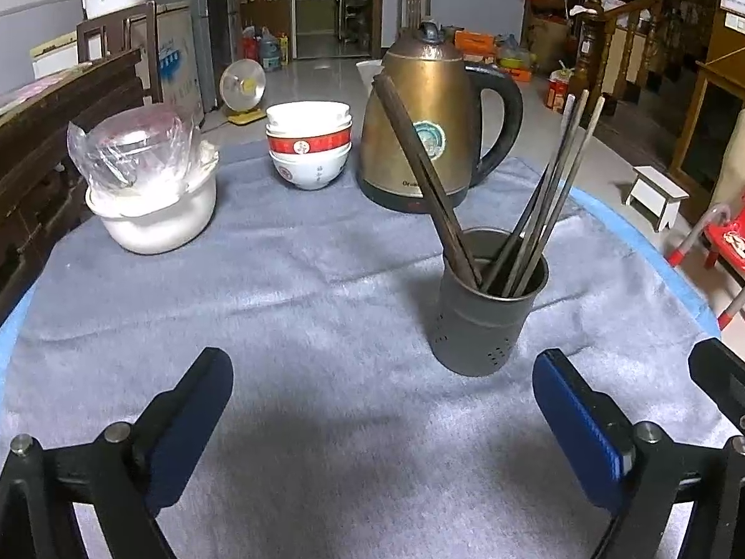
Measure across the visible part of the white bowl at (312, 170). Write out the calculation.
Real span ~ 9.0 cm
Edge pixels: (278, 172), (344, 165)
Apparent span = sqrt((344 - 278)**2 + (172 - 165)**2) = 66 px
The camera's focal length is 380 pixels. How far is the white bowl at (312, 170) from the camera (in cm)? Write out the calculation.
Distance = focal length * real span / apparent span = 380 * 9.0 / 66 = 51.8 cm
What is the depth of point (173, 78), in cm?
175.8
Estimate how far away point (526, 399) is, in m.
0.285
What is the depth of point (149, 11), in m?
1.069
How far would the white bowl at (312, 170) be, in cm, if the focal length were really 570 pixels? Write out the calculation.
Distance = focal length * real span / apparent span = 570 * 9.0 / 66 = 77.7 cm
